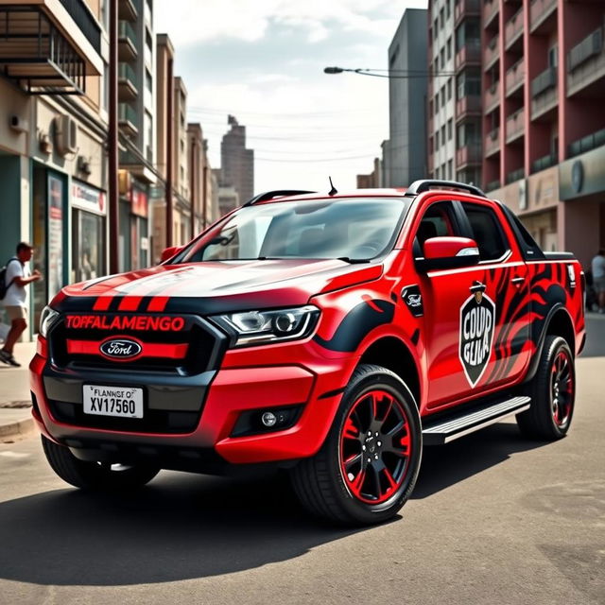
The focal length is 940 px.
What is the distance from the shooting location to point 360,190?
6086 millimetres

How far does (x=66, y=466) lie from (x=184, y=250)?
5.55ft

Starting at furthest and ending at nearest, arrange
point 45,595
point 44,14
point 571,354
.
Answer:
point 44,14
point 571,354
point 45,595

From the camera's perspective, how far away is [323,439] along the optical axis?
4352 millimetres

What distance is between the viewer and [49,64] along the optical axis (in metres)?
16.4

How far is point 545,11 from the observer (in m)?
36.7

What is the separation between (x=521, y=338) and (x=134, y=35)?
39.9 m

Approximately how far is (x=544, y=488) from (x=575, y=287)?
2.56 metres

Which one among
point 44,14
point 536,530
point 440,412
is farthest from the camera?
point 44,14

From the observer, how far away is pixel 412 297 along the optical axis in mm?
5176

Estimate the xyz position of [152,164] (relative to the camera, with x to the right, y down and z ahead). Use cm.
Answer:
(-751, -694, 4684)

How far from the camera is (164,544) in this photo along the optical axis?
14.4ft

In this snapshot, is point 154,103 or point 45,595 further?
point 154,103

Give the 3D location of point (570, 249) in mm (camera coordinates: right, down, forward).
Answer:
(9880, -1969, 34469)

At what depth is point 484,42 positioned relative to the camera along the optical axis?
2093 inches

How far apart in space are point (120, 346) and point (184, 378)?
407 mm

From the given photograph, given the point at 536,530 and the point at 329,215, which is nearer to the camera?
the point at 536,530

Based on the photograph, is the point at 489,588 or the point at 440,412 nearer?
the point at 489,588

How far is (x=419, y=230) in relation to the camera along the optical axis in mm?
5723

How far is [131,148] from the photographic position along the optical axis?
120 ft

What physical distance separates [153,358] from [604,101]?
33.1 m

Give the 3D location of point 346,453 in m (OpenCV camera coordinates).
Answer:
(0.22, 0.75, 4.64)

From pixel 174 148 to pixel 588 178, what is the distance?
37.6 m
